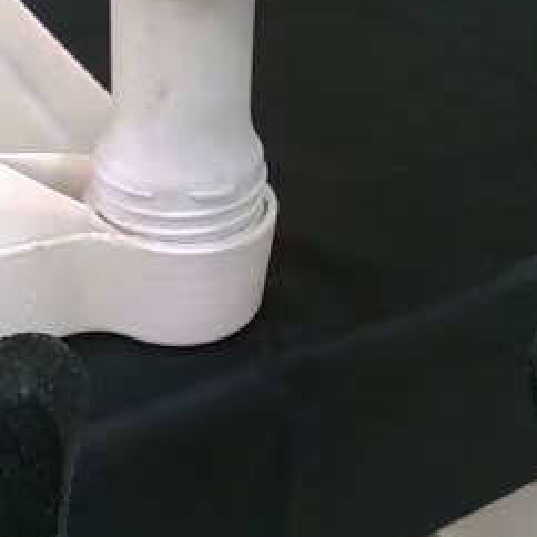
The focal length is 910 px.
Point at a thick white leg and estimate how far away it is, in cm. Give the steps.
Location: (183, 178)
Endpoints: (114, 66), (251, 66)
Apparent size = 251 - 114 = 137 px
Physical size ~ 3.5 cm
Depth = focal length * physical size / apparent size = 910 * 3.5 / 137 = 23.2 cm
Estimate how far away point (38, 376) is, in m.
0.09
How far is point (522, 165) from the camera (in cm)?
39.2
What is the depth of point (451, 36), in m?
0.53
